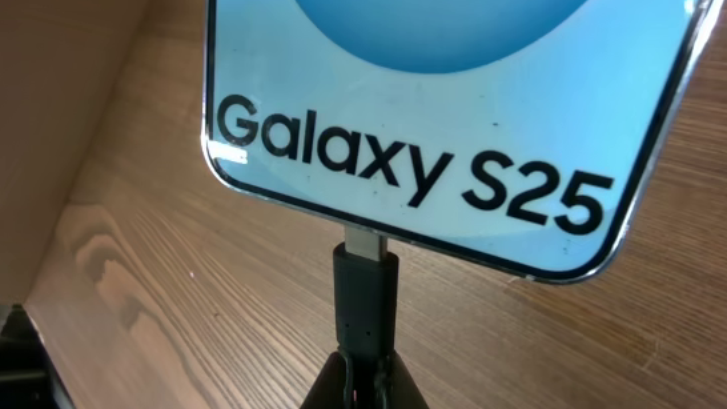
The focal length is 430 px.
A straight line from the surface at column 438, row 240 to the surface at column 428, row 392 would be 27.9 cm long.
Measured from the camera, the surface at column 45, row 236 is 72.5 cm away.
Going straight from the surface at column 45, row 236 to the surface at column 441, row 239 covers 86.1 cm.
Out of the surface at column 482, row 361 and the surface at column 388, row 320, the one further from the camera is the surface at column 482, row 361.
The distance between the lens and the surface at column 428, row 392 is 30.6 cm.
